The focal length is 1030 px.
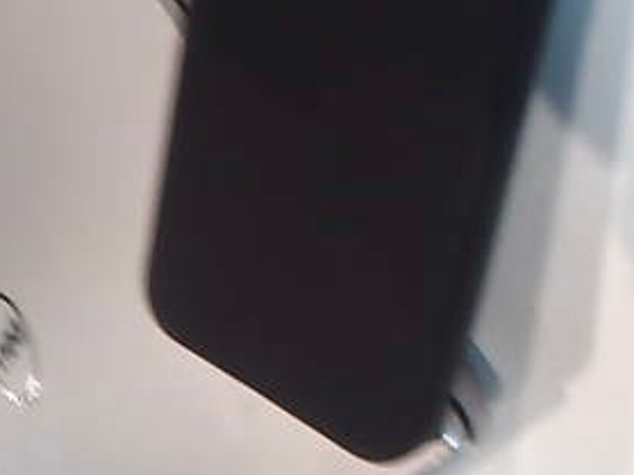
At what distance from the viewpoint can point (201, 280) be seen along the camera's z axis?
234mm

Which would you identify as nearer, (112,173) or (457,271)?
(457,271)

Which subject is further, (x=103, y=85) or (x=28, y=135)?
(x=28, y=135)

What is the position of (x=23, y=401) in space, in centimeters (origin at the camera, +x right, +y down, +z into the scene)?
(-10.0, 5.6, 35.3)

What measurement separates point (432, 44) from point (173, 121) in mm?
71

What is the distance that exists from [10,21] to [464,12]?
0.545 ft

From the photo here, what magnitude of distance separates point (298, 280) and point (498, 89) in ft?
0.195

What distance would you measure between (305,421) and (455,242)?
0.193 feet

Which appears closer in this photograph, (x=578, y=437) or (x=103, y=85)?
(x=578, y=437)

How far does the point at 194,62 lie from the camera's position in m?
0.225

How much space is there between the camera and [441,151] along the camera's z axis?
18.9cm

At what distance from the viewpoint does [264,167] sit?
21.6cm

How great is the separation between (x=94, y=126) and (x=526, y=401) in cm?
13.3

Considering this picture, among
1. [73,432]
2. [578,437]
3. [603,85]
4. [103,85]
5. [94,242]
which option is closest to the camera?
[603,85]

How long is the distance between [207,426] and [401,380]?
3.25 inches

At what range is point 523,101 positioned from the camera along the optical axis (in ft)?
0.606

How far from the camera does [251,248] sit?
222 mm

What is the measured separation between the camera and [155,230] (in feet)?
0.797

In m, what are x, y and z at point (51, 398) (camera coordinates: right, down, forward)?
(-0.087, 0.053, 0.336)

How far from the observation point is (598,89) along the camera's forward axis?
0.185 meters

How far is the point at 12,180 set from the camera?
32.0cm

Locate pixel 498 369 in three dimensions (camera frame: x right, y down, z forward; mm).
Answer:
(37, 26, 218)

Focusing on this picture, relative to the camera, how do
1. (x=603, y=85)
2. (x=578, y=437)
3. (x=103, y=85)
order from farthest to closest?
(x=103, y=85) > (x=578, y=437) > (x=603, y=85)
